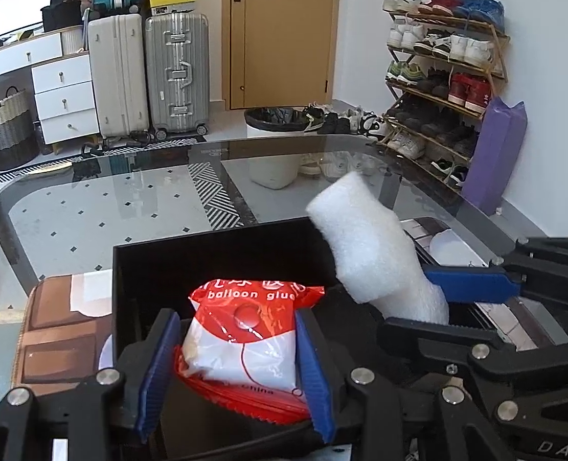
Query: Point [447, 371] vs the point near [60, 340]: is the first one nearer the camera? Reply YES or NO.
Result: YES
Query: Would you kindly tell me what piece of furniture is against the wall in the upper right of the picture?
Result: A shoe rack
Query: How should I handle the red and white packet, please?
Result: Grip it gently to avoid tearing the wrapper.
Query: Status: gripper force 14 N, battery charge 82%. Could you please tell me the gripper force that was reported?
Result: The reported gripper force is 14 N.
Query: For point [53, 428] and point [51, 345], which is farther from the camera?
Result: point [51, 345]
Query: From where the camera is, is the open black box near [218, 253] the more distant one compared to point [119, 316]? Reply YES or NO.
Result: YES
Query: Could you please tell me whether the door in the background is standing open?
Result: No, it's closed.
